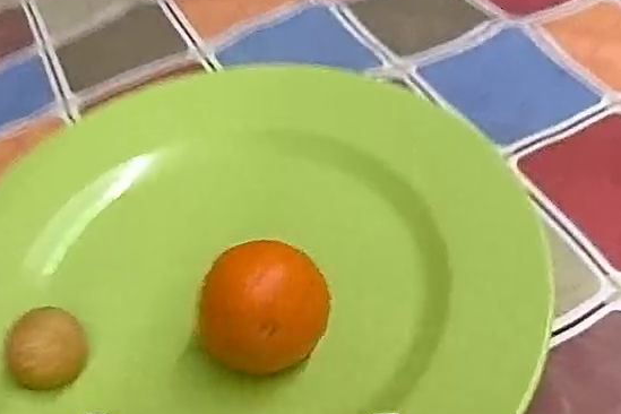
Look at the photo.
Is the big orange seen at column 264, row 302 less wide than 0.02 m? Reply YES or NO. NO.
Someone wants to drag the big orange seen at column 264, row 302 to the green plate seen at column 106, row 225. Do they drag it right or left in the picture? left
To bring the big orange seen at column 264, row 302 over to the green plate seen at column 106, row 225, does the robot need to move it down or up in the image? up
